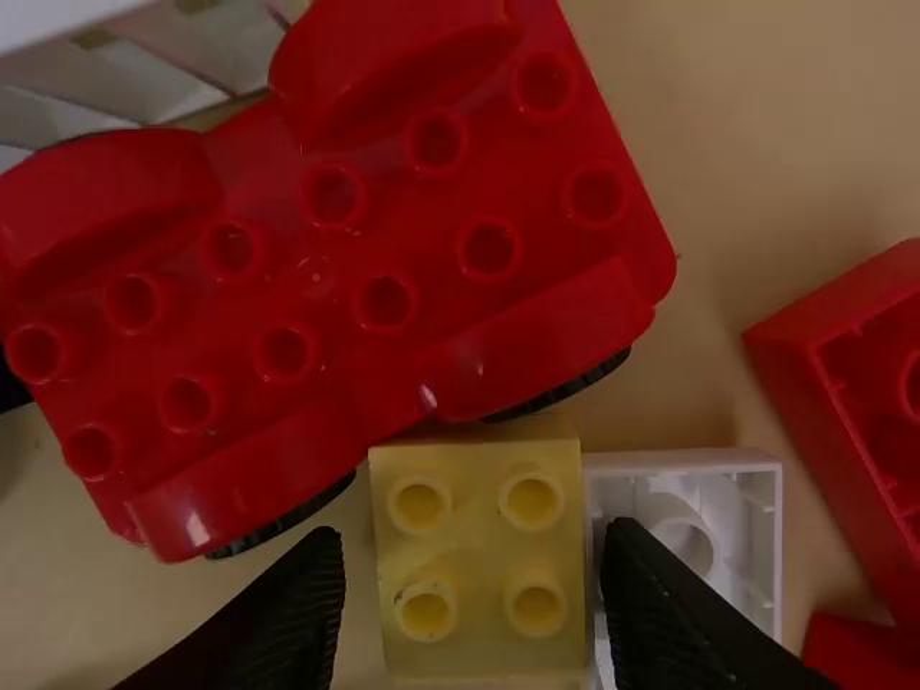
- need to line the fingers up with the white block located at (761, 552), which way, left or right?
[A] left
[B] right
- B
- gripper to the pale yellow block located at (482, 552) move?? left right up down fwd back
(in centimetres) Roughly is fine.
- right by 0cm / up by 1cm / back by 1cm
